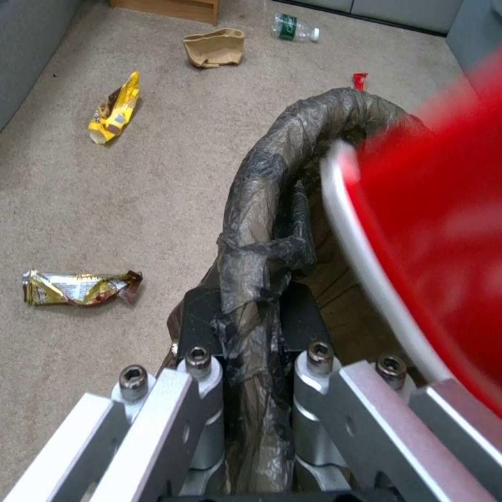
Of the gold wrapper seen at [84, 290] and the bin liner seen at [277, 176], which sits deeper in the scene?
The gold wrapper.
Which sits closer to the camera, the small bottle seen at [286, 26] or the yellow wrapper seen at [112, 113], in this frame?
The yellow wrapper.
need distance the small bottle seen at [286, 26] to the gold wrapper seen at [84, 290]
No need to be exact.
Around 101 cm.
